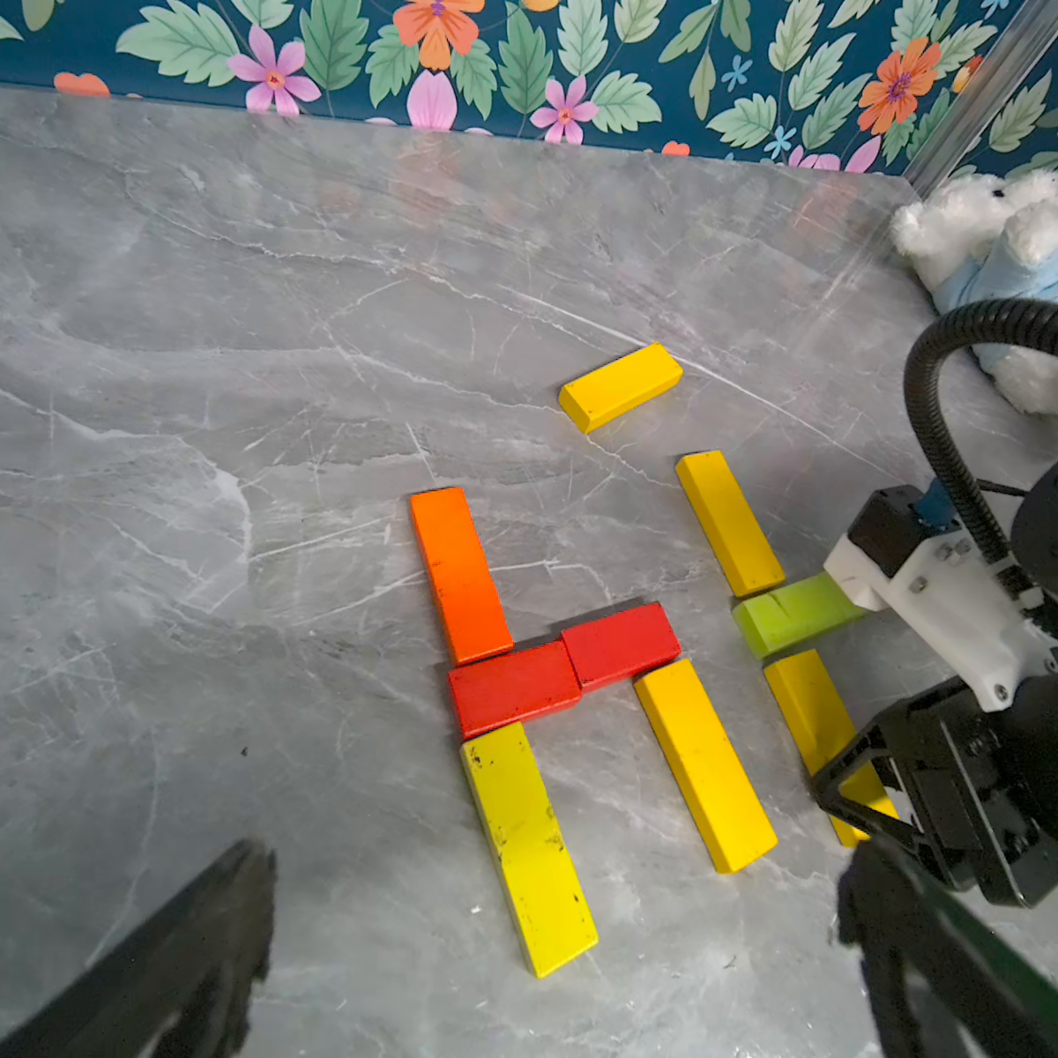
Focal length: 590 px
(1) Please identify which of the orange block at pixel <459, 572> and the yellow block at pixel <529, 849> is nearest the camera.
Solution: The yellow block.
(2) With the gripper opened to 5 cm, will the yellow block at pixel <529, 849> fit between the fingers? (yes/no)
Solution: Yes.
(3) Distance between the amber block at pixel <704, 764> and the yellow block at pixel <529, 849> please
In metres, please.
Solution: 0.093 m.
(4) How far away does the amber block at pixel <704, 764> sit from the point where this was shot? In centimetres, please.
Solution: 28.7 cm.
